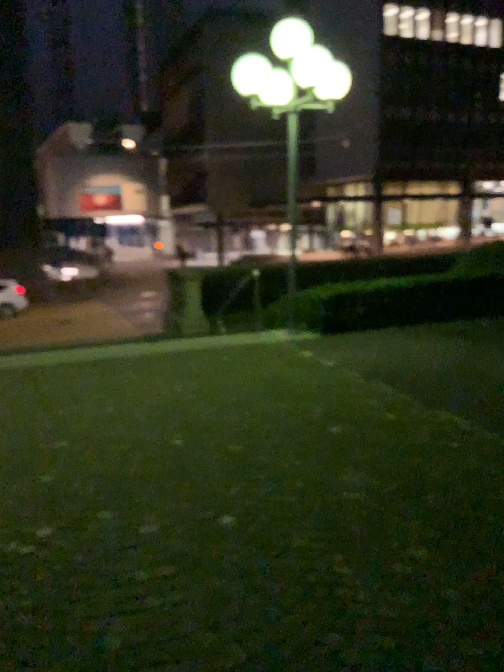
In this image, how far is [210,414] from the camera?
484 centimetres

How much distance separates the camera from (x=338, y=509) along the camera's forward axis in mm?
3123

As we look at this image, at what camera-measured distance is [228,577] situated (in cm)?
255

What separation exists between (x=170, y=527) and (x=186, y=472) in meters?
0.69

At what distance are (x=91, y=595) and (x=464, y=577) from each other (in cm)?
162

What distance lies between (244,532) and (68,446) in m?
1.81

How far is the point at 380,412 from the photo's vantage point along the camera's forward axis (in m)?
4.73

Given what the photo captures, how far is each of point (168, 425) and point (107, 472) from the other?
3.11 ft

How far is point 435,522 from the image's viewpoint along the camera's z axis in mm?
2967

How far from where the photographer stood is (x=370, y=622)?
88.2 inches

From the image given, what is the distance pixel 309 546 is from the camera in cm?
278

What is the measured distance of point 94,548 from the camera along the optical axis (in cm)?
281

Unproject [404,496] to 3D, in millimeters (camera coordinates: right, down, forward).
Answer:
(876, 957, 3256)

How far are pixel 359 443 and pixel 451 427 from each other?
2.63 ft

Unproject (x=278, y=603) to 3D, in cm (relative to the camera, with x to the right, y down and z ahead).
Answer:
(11, 114, 236)

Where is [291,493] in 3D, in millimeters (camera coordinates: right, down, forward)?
(236, 963, 3330)

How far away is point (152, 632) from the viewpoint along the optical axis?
2.21 meters
